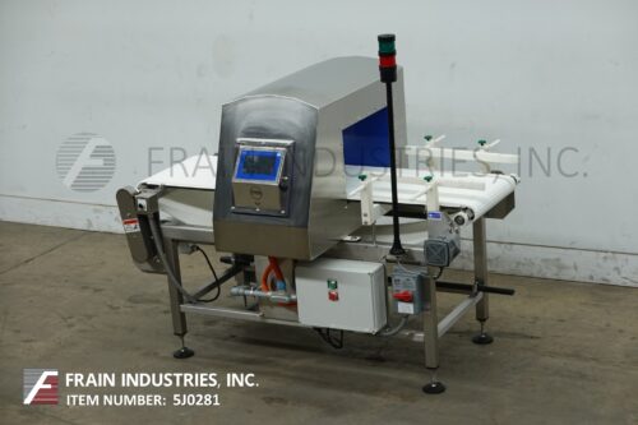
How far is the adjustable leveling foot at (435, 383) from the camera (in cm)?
602.6
